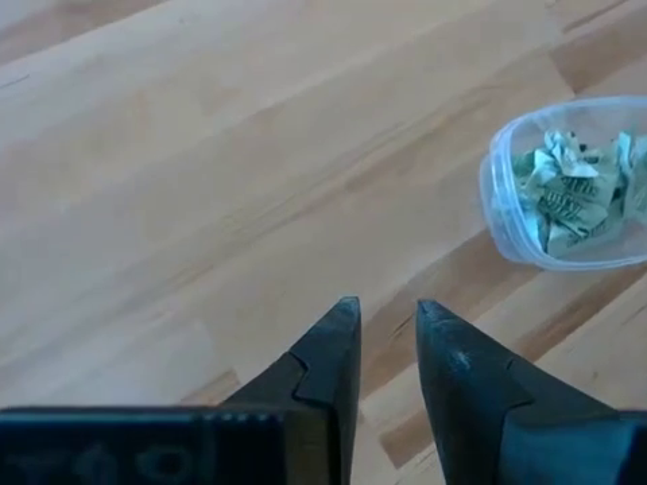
Pick the farther one: point (388, 69) or point (506, 390).
=> point (388, 69)
How far is point (388, 69) located from point (394, 376), in millimetres? Number only.
=> 195
Using depth, how far is point (275, 317) from point (57, 237), in millimetres? Number only.
=> 124
How far away does point (394, 376) sit from the point where this was shot, in millimetres? Number only.
=> 253
Compute the depth of point (150, 394) in camera coordinates. I need it in millimetres. Number only.
=> 235
Would you say point (275, 317) lies more than 600 millimetres from where the camera is? True or false?
=> False
How much is the distance from point (43, 68) to point (150, 394), in millimetres? Number only.
=> 191
I'm checking: point (43, 68) further than 500 millimetres from the camera? True or false?
=> False
